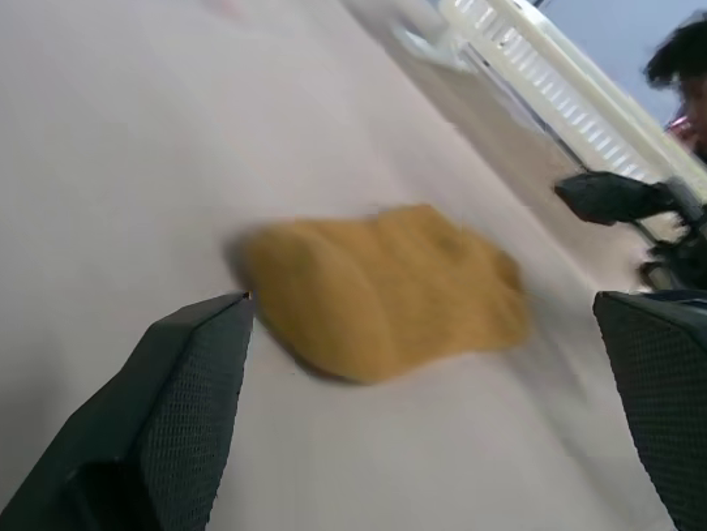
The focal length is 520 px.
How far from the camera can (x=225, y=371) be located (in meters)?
0.09

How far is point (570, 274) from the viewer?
0.38 metres

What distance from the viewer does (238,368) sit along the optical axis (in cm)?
9.7

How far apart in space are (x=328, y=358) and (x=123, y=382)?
10.2 cm

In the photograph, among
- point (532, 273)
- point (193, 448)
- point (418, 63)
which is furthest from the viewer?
point (418, 63)

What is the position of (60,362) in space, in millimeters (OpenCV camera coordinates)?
(-69, 23, 124)

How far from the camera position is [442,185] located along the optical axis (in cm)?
34.2

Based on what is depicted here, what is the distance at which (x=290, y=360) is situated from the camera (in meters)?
0.16

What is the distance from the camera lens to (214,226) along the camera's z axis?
18.4 centimetres

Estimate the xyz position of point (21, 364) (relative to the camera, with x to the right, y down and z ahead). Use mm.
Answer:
(-74, 22, 119)

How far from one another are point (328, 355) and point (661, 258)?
0.21 meters

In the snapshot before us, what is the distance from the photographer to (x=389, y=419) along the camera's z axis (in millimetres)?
173

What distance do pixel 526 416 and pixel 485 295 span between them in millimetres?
62

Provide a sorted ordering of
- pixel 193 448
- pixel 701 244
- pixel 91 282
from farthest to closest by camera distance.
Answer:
pixel 701 244 > pixel 91 282 > pixel 193 448

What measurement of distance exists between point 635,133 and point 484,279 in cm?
20.2

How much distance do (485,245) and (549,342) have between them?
0.218ft

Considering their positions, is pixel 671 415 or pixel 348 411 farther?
pixel 348 411

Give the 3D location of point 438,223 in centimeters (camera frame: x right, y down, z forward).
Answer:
(4.5, -2.2, 27.1)

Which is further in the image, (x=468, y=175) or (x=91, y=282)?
(x=468, y=175)

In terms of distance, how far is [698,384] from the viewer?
0.07 m

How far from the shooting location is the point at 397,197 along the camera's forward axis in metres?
0.29

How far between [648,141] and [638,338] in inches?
13.25

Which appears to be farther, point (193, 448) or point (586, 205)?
point (586, 205)
